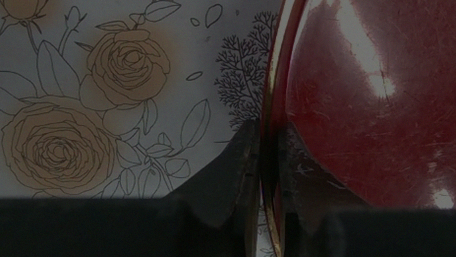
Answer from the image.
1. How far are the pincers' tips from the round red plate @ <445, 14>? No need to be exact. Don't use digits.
Seven centimetres
